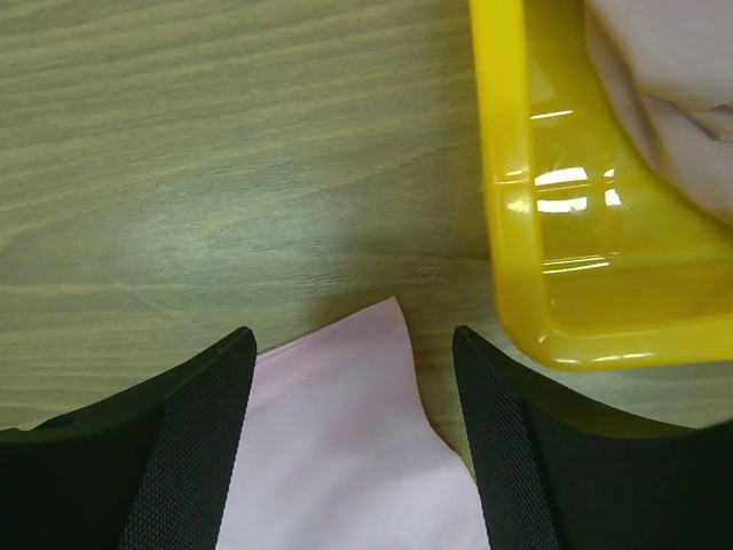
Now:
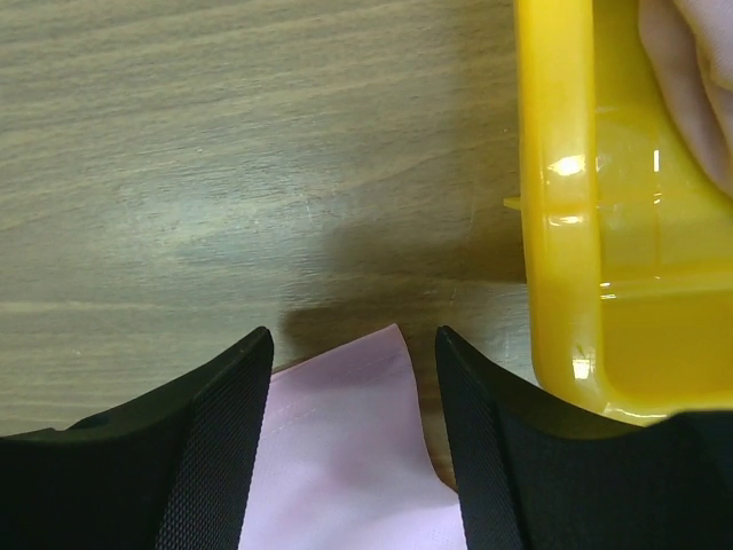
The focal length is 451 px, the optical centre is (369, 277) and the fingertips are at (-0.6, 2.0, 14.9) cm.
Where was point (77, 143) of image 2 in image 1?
[125, 148]
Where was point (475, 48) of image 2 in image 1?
[456, 65]
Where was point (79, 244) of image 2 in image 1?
[124, 233]
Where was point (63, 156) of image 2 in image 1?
[113, 158]
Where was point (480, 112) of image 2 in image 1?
[461, 116]
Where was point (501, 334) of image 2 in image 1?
[486, 304]
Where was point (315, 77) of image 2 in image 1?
[325, 90]
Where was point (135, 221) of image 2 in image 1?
[172, 213]
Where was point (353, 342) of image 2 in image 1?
[355, 315]
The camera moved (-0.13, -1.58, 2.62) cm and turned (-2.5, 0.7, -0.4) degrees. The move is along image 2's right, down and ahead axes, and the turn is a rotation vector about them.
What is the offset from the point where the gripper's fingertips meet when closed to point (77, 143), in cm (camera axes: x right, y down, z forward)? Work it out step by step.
In image 1: (125, 148)
Lens distortion: small
With the camera's turn undone = (125, 148) rotated by (2.5, -0.7, 0.4) degrees = (115, 124)
Parallax in x = 115 − 77 = 38 px
Pixels from centre = 115 − 369 = -254 px
Depth = (focal length × move right − pixels from centre × move ahead) ÷ parallax = (451 × (-0.13) − (-254) × 2.62) ÷ 38 = (-58.63 − (-665.48)) ÷ 38 = 606.85 ÷ 38 = 16.0 cm
Right of the camera ≈ -10.6 cm
Down from the camera ≈ -4.8 cm
Offset = (right, down, depth) − fingertips = (-10.6, -4.8, 16.0) − (-0.6, 2.0, 14.9) = (-10.0, -6.8, 1.1) cm
Between the fingers? no
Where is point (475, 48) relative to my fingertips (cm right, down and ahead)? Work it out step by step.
In image 1: (456, 65)
Lens distortion: small
With the camera's turn undone = (456, 65) rotated by (2.5, -0.7, 0.4) degrees = (454, 42)
Parallax in x = 454 − 475 = -21 px
Pixels from centre = 454 − 369 = 85 px
Depth = (focal length × move right − pixels from centre × move ahead) ÷ parallax = (451 × (-0.13) − 85 × 2.62) ÷ (-21) = (-58.63 − 222.7) ÷ (-21) = -281.33 ÷ (-21) = 13.4 cm
Right of the camera = (x − centre x) × depth ÷ focal length = (475 − 369) × 13.4 ÷ 451 = 3.1 cm
Down from the camera = (y − centre y) × depth ÷ focal length = (48 − 277) × 13.4 ÷ 451 = -6.8 cm
Offset = (right, down, depth) − fingertips = (3.1, -6.8, 13.4) − (-0.6, 2.0, 14.9) = (3.7, -8.8, -1.5) cm
Between the fingers? no
